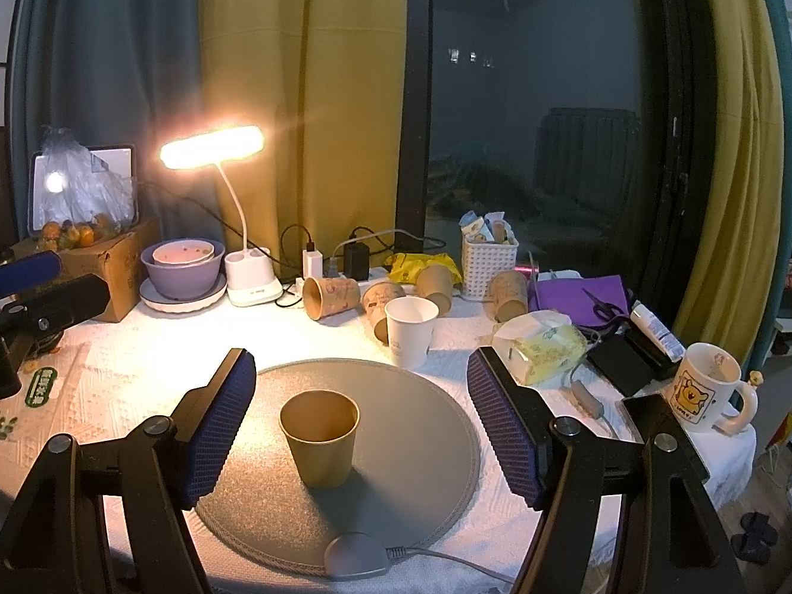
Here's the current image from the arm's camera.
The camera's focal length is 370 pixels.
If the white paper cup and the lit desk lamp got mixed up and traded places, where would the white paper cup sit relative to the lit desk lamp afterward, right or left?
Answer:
left
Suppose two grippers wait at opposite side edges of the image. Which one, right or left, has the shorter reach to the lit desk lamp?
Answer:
left
